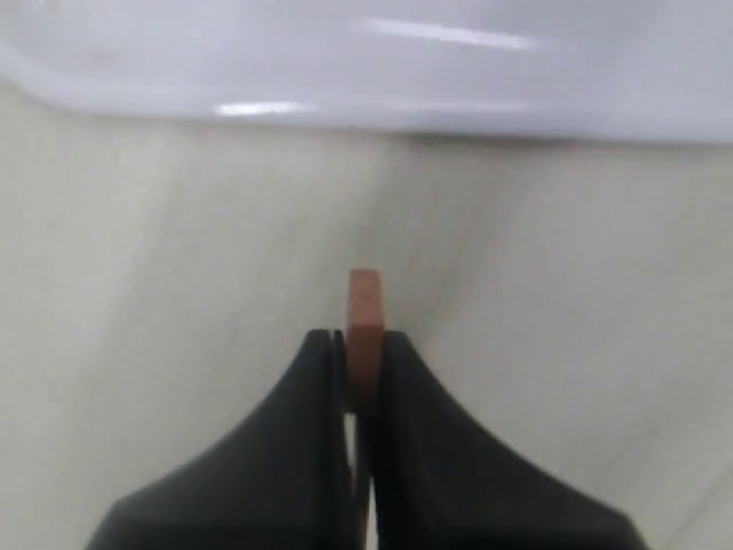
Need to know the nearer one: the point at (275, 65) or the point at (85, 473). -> point at (275, 65)
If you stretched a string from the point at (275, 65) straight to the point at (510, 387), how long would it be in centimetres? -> 10.2
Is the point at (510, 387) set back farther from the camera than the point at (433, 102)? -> yes
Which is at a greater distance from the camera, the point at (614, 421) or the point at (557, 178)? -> point at (614, 421)
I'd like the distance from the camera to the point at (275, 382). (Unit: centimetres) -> 15.8
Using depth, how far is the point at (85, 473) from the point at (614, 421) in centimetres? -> 15.6
